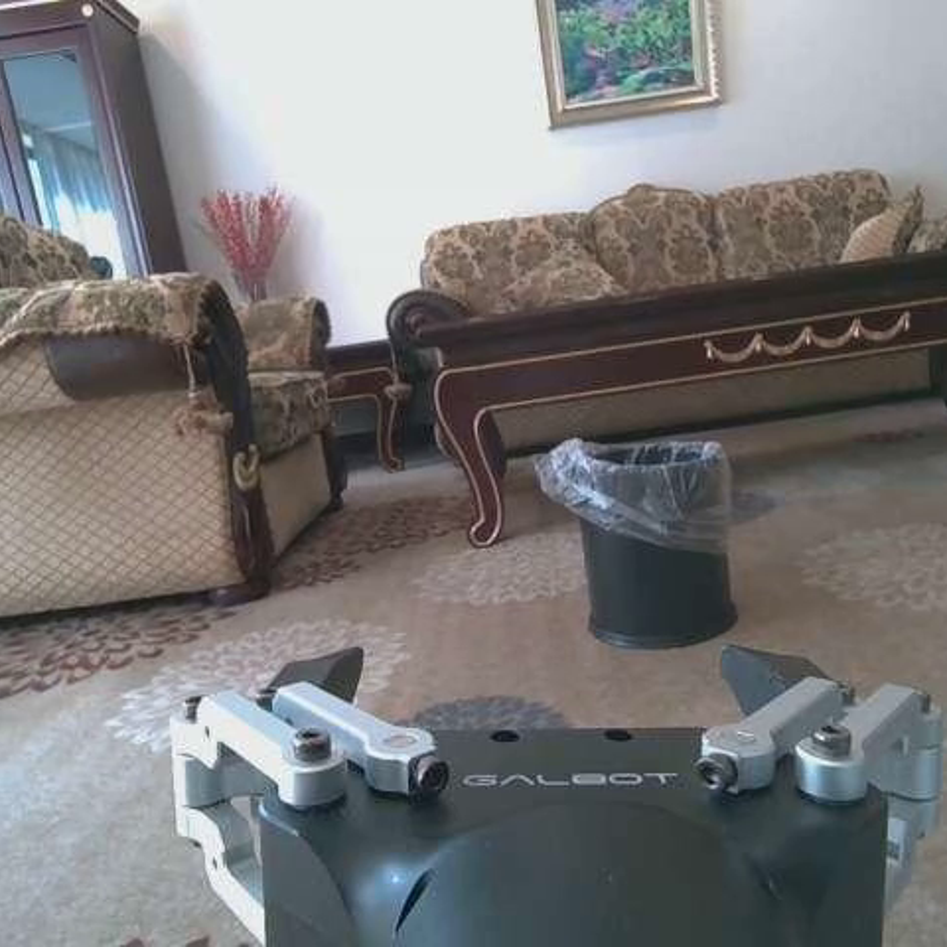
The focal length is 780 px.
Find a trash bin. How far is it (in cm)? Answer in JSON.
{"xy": [648, 502], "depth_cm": 107.5}
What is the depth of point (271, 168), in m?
3.624
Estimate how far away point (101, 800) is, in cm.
91.7
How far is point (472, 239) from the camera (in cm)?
339.7
